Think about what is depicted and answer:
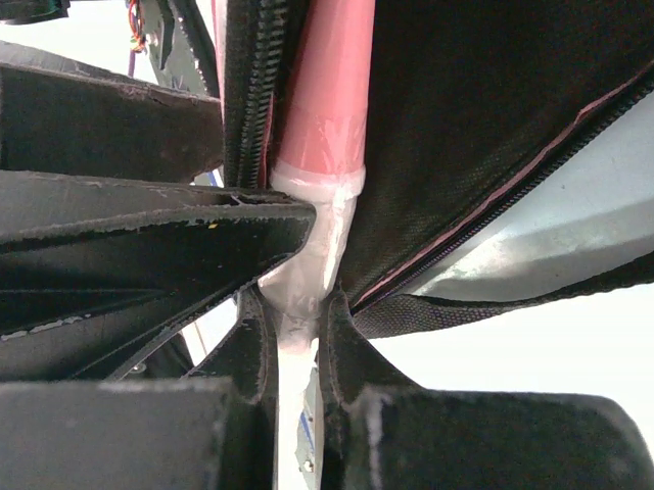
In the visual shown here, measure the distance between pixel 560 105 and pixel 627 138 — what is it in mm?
19

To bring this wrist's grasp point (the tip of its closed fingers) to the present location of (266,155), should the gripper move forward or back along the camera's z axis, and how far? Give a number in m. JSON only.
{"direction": "back", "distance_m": 0.037}

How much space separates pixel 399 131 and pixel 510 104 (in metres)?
0.047

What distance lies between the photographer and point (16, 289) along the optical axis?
0.252 ft

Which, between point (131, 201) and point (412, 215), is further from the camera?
point (412, 215)

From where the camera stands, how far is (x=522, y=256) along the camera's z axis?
0.463 feet

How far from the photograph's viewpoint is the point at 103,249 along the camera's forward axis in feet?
0.257

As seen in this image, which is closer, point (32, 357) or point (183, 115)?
point (32, 357)

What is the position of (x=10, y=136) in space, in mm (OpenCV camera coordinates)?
(-85, -29, 113)

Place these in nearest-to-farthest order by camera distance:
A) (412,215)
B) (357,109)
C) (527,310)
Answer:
1. (357,109)
2. (527,310)
3. (412,215)

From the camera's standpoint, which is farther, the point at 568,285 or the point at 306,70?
the point at 568,285

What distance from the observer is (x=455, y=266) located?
0.167 metres

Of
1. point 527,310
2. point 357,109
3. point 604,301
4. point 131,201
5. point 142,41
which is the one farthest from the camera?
point 142,41

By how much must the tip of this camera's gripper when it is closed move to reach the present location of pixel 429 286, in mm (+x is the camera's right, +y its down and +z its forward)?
(51, 0, 34)

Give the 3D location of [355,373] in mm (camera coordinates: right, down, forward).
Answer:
(5, 23, 78)

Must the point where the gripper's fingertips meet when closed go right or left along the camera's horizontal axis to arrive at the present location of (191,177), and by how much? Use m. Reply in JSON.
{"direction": "left", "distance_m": 0.034}

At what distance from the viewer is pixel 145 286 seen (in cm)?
8.9

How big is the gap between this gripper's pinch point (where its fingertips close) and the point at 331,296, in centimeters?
2.6

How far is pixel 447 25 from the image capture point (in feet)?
0.455

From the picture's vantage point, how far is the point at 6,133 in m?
0.112

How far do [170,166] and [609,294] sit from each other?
0.430ft

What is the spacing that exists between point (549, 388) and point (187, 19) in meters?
0.350

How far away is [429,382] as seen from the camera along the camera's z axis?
0.203m

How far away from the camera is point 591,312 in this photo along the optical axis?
5.08 inches

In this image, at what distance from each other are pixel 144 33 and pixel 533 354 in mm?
449

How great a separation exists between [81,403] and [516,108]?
0.130 meters

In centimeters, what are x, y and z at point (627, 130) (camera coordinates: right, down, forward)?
(7.1, -2.7, 10.6)
